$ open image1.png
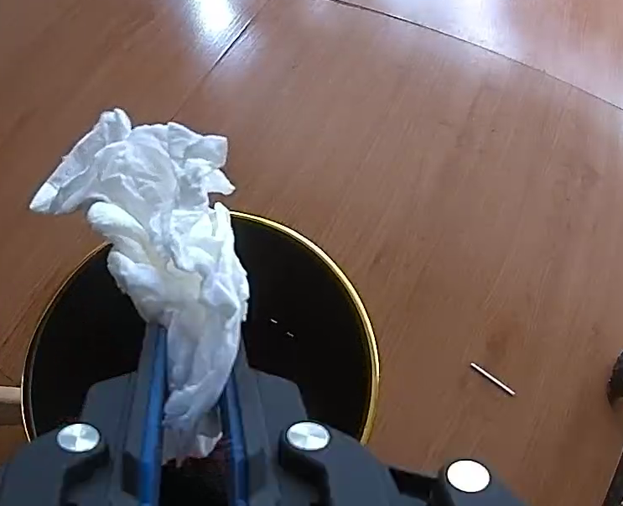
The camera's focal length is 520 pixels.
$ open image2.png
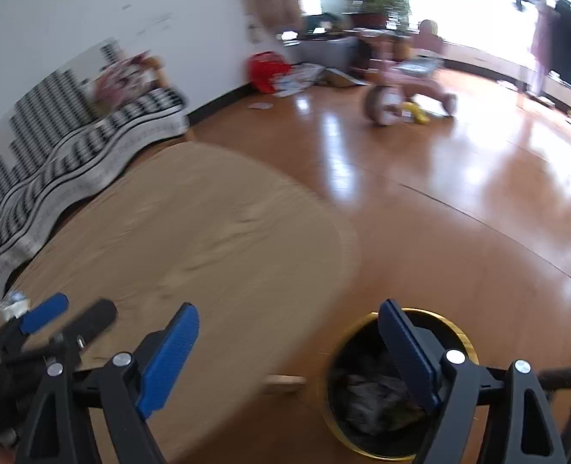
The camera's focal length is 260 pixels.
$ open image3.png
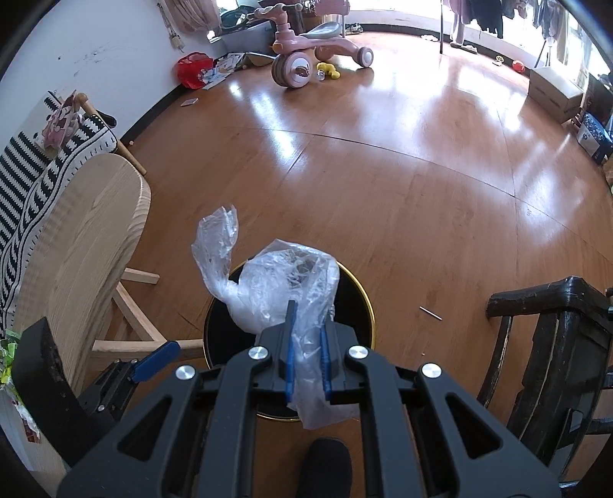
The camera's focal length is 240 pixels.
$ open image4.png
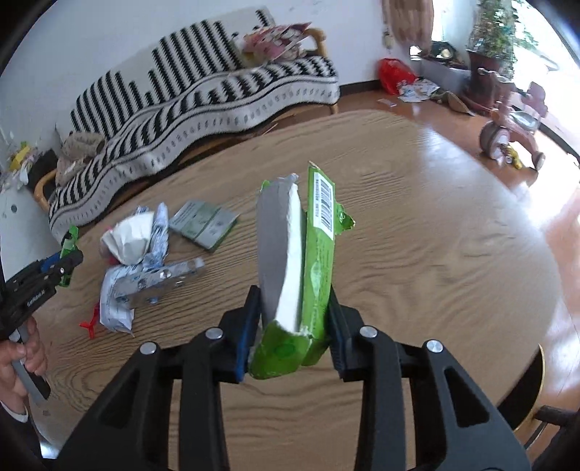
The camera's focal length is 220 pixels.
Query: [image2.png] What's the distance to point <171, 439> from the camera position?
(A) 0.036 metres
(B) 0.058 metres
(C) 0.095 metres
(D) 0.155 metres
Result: D
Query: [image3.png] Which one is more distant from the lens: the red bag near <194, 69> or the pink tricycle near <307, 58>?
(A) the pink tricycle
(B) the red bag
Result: B
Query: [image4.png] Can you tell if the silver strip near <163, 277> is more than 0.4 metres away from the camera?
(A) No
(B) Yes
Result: A
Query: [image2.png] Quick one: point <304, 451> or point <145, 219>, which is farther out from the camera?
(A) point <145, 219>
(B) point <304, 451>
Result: B
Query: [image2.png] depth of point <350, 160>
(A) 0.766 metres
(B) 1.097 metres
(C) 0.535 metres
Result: B
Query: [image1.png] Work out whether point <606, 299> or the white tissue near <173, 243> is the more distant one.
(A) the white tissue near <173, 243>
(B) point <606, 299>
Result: B
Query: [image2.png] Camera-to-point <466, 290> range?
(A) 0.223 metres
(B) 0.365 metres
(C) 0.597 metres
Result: C
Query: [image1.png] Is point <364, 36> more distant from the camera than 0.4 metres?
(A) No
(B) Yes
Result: B
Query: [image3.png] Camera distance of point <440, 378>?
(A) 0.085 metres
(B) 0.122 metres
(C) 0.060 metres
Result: C
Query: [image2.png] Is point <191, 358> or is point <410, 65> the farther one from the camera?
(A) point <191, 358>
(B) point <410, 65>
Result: B
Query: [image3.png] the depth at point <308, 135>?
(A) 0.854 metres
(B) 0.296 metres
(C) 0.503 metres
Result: A
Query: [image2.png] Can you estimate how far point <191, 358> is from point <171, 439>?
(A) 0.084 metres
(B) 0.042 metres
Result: A
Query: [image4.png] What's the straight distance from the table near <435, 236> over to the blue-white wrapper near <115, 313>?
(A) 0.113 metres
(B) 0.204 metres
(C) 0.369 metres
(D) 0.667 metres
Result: C
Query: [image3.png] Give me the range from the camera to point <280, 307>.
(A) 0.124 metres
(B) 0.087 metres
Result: A
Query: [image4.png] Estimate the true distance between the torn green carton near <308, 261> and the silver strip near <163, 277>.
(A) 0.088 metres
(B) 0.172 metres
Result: B
